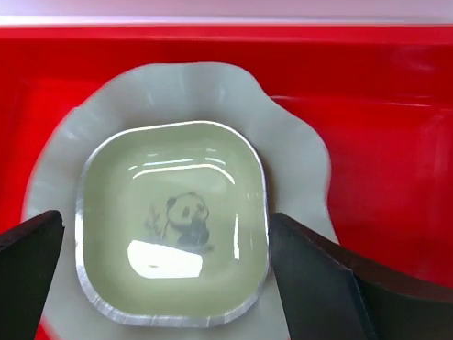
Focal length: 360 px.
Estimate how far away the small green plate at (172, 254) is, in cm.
25.8
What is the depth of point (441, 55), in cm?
21.1
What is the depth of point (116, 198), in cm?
29.2
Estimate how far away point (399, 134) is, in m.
0.266
